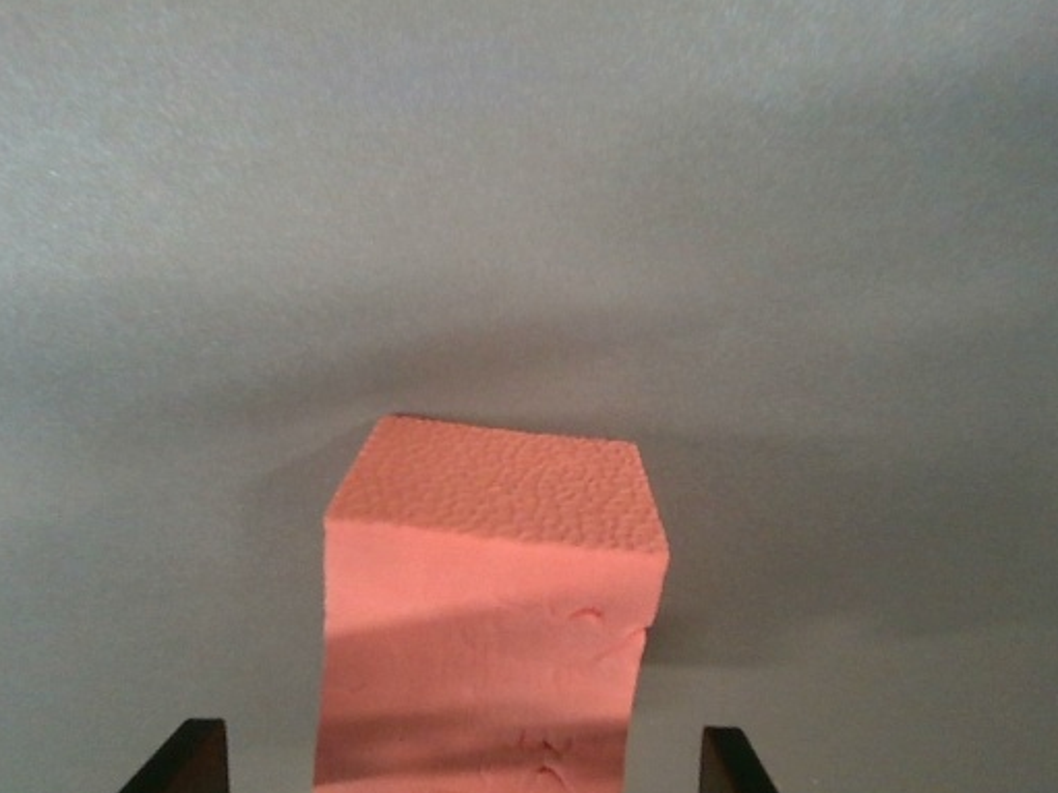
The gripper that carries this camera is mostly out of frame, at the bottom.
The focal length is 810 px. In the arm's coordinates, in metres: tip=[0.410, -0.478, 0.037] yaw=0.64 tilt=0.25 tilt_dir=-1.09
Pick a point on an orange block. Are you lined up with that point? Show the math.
Orange block: pixel (497, 557)
Going straight down, the gripper lands at: (465, 771)
Gap right in the image ≈ 0.010 m
Gap up in the image ≈ 0.056 m
Image right, in the arm's axes = (cos(yaw), sin(yaw)) = (cos(0.64), sin(0.64)) = (0.802, 0.597)
Image up, in the arm's axes = (-sin(yaw), cos(yaw)) = (-0.597, 0.802)
Move = gap right × image right + gap up × image up = 0.010 × (0.802, 0.597) + 0.056 × (-0.597, 0.802) = (-0.025, 0.051) m
Target = tip + move = (0.410, -0.478) + (-0.025, 0.051) = (0.385, -0.427) m
Length of the move = √((-0.025)² + 0.051²) = 0.057 m
Lined up (within 0.02 m)? 0.057 ≥ 0.02, so no
